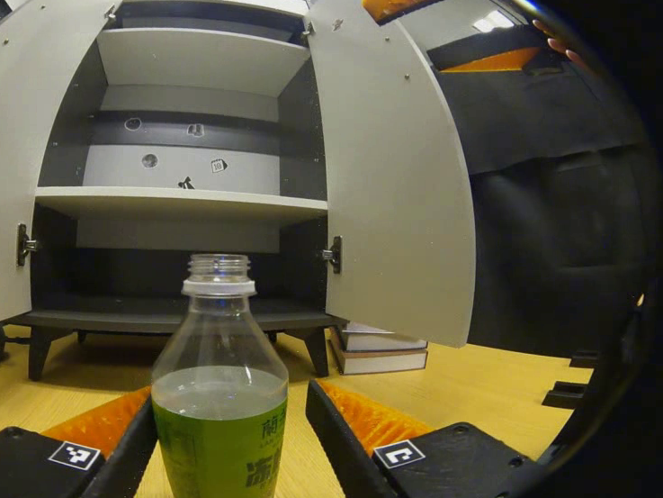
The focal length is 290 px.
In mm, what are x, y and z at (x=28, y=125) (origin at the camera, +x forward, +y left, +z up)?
(166, 339, 187)

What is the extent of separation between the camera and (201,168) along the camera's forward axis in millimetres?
600

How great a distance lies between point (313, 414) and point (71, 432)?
11.8cm

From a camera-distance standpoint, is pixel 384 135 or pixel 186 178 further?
pixel 186 178

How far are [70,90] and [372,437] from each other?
610 mm

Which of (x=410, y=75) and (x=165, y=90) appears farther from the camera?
(x=165, y=90)

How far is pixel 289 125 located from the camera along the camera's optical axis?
633 mm

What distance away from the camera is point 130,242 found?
19.25 inches

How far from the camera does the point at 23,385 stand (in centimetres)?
17.7

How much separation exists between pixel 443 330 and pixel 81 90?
71.6 cm

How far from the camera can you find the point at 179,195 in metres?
0.339

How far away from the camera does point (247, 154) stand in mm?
659

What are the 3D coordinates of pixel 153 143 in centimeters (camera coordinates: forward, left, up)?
(53.5, 39.2, 29.2)

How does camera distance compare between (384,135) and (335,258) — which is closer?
(384,135)

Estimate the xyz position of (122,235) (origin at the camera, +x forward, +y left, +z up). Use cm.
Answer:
(47.9, 42.4, 3.7)

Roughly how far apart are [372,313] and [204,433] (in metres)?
0.296

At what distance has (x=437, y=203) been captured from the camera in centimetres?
28.4

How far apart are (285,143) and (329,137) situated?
9.50 inches

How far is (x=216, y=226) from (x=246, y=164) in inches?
7.94

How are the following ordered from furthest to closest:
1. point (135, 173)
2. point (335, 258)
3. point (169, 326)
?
point (135, 173)
point (335, 258)
point (169, 326)

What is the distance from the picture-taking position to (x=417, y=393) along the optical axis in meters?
0.393

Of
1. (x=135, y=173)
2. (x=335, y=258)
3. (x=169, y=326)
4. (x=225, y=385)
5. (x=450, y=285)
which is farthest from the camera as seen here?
(x=135, y=173)

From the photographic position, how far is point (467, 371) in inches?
18.54
